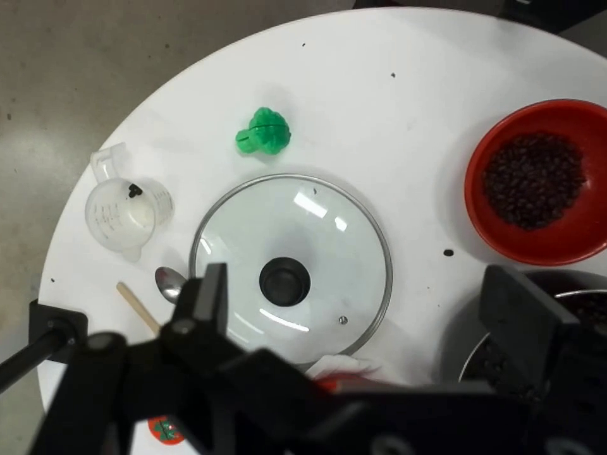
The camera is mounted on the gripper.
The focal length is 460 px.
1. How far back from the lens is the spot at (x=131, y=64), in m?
1.287
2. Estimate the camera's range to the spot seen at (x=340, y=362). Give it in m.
0.577
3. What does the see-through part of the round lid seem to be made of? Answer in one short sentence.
It seems to be made of glass.
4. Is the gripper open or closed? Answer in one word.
Open
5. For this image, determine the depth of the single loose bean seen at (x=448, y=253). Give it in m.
0.553
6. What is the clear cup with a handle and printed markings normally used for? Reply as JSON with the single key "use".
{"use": "measuring amounts of ingredients"}
